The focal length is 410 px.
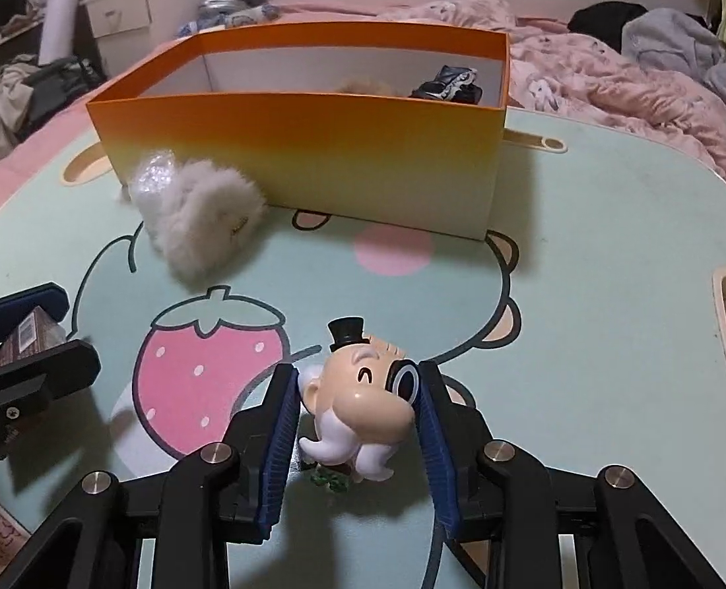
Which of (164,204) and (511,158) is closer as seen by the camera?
(164,204)

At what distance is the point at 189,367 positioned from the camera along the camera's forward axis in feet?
0.495

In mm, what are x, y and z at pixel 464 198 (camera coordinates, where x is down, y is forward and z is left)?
(-41, 169, -44)

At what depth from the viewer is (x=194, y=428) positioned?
0.134m

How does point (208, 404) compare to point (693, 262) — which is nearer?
point (208, 404)

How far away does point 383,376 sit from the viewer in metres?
0.105

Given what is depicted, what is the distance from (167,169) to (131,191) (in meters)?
0.023

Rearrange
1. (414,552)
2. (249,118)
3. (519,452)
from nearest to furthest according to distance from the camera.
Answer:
(519,452)
(414,552)
(249,118)

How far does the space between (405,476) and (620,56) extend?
3.937 ft

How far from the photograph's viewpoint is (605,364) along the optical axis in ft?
0.455

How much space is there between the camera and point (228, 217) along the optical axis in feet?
0.573

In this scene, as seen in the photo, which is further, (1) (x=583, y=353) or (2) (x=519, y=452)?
(1) (x=583, y=353)

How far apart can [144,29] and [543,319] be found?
5.289ft

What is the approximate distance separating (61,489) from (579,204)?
28.5 cm

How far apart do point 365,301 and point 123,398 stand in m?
0.110

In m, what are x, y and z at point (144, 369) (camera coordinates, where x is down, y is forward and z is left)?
(0.033, 0.150, 0.091)

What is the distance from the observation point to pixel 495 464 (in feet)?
0.248

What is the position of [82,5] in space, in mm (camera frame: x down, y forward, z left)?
(-1180, 1051, 1168)

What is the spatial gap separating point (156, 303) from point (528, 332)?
0.164 meters

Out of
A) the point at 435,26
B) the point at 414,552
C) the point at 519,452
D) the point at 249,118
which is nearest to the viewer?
the point at 519,452

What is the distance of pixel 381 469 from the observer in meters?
0.100

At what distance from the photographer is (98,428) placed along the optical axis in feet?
0.433

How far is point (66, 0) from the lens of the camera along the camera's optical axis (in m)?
0.981
